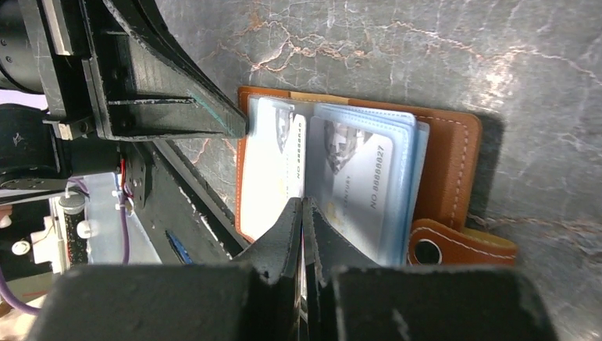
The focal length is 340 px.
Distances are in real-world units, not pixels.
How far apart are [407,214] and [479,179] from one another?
0.028m

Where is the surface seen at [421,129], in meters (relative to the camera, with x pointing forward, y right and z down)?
(0.119, 0.043, -0.015)

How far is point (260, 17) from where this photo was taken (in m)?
0.199

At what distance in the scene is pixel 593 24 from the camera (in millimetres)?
89

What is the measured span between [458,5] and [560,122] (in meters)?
0.051

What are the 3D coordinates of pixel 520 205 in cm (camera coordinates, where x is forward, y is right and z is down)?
(10.9, 7.2, 1.1)

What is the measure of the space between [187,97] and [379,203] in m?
0.135

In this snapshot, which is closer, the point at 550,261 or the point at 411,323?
the point at 411,323

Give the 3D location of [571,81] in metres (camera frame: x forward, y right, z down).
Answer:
(0.094, 0.077, -0.026)

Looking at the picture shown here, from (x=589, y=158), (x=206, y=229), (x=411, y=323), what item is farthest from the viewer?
(x=206, y=229)

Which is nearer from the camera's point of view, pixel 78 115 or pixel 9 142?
pixel 78 115

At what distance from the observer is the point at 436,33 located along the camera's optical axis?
122mm

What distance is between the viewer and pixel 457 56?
11.7 cm

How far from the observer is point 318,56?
0.168 m

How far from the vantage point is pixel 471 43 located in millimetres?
113

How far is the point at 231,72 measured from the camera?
231mm

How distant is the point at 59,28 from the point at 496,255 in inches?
8.61

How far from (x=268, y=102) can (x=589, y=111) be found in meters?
0.143

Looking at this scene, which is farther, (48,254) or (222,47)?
(48,254)

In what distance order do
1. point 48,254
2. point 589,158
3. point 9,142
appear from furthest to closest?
point 48,254, point 9,142, point 589,158

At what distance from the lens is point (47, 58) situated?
6.90 inches

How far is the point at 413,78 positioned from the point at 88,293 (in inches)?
4.99

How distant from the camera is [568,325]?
10.3cm
